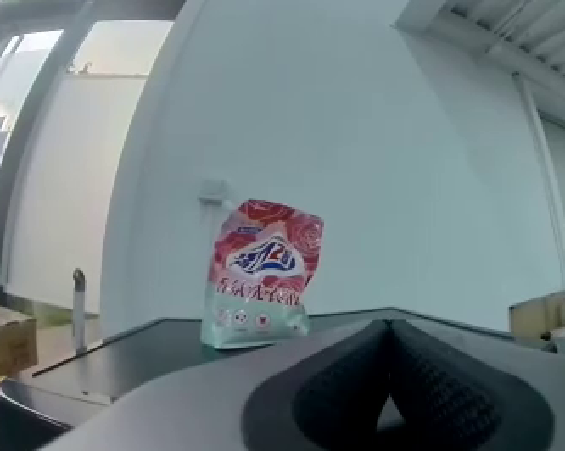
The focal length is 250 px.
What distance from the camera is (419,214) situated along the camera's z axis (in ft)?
3.381

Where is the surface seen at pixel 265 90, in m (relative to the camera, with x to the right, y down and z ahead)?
(-0.104, -0.589, 1.093)

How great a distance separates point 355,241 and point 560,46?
2490 millimetres

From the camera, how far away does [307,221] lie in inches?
21.91

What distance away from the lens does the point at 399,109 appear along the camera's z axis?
1.122m

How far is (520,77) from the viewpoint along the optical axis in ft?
4.131

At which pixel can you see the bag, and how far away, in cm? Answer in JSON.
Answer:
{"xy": [262, 272], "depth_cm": 45.0}

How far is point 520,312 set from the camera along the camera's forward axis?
91.9 centimetres

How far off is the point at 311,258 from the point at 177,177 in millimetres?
708

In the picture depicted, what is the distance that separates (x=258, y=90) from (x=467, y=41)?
5.076ft

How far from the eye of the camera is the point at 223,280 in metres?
0.448

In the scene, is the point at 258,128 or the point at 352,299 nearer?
the point at 352,299

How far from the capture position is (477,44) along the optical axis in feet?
3.974

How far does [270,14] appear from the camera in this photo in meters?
1.175

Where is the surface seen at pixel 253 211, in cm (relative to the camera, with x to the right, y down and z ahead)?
(-5.5, -2.7, 51.7)

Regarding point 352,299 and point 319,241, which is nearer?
point 319,241

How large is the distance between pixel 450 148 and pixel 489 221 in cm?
46.3
